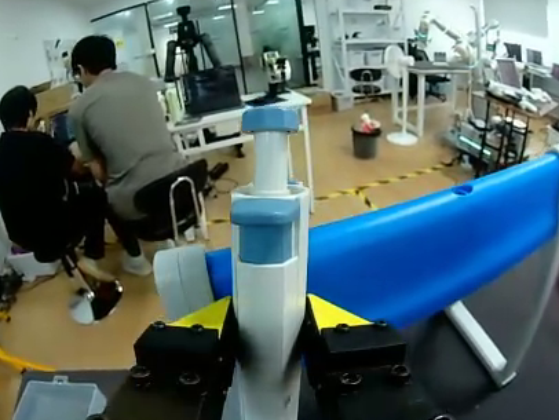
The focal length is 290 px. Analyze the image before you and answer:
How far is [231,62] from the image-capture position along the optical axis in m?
4.917

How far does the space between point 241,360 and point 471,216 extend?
13.0 centimetres

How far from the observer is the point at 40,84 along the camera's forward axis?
90.65 inches

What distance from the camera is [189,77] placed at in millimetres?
1628

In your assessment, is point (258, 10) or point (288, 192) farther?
point (258, 10)

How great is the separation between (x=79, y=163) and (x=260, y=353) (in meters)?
1.456

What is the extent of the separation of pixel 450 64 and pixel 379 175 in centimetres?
176.0

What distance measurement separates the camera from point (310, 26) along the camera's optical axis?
4729 millimetres

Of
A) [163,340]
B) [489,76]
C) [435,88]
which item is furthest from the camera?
[435,88]

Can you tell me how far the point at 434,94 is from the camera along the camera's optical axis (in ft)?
12.796

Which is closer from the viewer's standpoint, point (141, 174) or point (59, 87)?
point (141, 174)

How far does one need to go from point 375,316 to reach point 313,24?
18.941ft

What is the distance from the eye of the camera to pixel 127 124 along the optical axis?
0.992 meters

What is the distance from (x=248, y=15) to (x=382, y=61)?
8.589ft

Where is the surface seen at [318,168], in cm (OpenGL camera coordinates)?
(33.3, 34.5, -243.8)

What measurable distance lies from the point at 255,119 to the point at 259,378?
8.9cm

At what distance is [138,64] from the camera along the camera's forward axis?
14.548 ft

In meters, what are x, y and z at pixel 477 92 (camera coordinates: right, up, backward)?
(1.310, 0.735, -1.485)

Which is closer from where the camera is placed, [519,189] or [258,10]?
[519,189]

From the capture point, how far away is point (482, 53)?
2134 mm

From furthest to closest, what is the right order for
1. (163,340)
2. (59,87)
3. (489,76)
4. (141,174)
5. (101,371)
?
(59,87), (489,76), (141,174), (101,371), (163,340)

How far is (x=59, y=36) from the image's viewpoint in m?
2.715

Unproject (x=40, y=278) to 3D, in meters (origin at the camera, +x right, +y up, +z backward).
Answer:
(-1.709, -0.541, -1.550)
